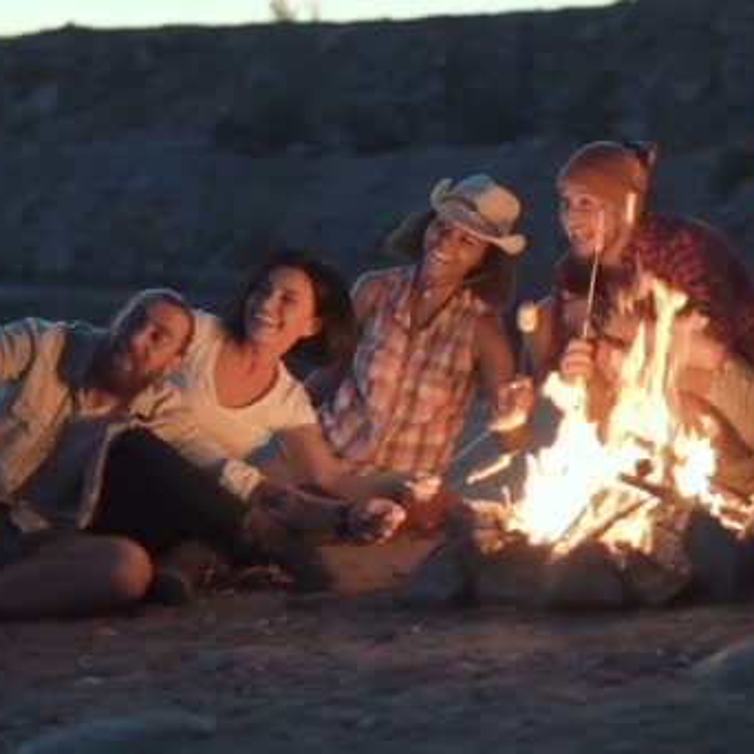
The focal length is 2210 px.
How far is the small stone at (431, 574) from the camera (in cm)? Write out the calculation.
Edges: (398, 590), (472, 590)
True span ≈ 20.7 cm
Apparent span = 472 − 398 = 74 px
Depth = focal length × true span / apparent span = 2210 × 20.7 / 74 = 618.2 cm
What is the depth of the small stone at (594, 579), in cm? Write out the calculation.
Edges: (548, 598), (631, 599)
True span ≈ 22.5 cm
Apparent span = √((631 − 548)² + (599 − 598)²) = 83 px
Depth = focal length × true span / apparent span = 2210 × 22.5 / 83 = 599.1 cm
